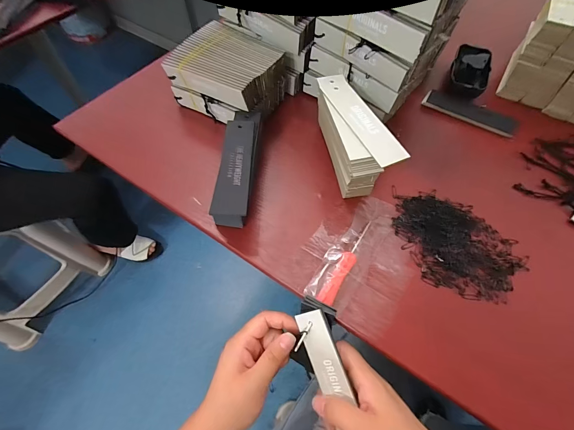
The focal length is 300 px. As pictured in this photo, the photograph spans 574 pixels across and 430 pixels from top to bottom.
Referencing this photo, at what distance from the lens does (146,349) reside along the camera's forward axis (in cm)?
104.9

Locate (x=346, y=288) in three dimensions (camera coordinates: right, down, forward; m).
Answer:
(0.059, 0.073, 0.301)

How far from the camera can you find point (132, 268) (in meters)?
1.109

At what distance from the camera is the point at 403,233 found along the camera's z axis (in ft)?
1.101

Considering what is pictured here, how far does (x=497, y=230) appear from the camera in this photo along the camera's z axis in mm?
340

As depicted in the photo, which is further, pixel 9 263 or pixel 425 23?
pixel 9 263

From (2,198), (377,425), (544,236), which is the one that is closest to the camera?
(377,425)

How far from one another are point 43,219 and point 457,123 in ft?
3.152

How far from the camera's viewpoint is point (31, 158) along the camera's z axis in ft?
3.349

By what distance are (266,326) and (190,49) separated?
350 millimetres

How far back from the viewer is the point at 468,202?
36.1cm

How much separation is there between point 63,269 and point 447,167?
1.122 m

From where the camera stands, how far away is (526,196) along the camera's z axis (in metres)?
0.369

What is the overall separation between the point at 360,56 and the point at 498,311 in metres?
0.309

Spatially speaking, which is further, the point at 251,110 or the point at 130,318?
the point at 130,318

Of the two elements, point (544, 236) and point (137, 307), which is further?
point (137, 307)

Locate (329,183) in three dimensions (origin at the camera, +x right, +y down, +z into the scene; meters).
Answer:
(0.051, -0.039, 0.370)

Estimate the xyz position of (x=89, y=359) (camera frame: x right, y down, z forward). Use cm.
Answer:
(-66.5, 48.6, 101.9)

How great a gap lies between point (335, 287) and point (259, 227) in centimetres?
10.7

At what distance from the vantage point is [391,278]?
12.11 inches

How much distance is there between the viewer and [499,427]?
24.9cm

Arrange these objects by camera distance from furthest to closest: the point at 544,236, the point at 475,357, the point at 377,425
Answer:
the point at 544,236
the point at 475,357
the point at 377,425

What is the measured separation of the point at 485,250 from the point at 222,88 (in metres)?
0.349
